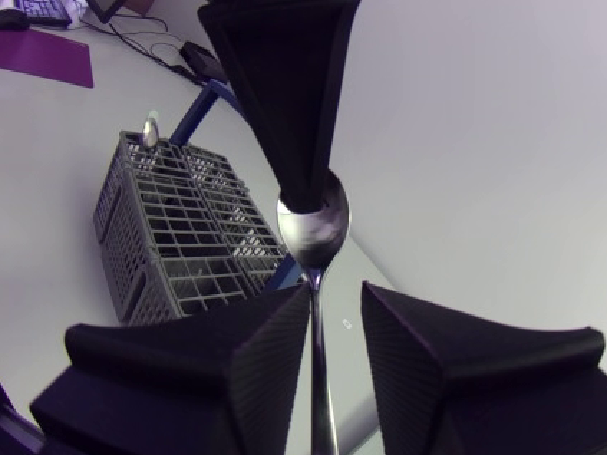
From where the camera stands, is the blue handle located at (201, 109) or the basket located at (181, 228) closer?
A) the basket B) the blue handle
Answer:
A
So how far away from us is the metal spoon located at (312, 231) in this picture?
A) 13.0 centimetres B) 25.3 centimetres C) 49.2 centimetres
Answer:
A
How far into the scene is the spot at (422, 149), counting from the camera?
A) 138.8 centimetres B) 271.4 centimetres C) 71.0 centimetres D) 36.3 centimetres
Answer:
C
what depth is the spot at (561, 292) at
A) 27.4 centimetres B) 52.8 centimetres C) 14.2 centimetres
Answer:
B
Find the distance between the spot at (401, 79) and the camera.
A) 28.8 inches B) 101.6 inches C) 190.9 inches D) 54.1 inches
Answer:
A
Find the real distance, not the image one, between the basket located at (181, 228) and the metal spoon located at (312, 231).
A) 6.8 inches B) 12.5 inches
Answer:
A
